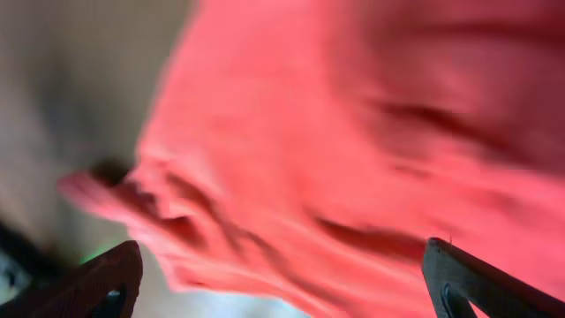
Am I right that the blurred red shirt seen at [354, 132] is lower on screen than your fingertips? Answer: no
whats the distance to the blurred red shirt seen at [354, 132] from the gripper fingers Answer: 3.9 inches
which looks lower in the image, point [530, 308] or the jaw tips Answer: point [530, 308]
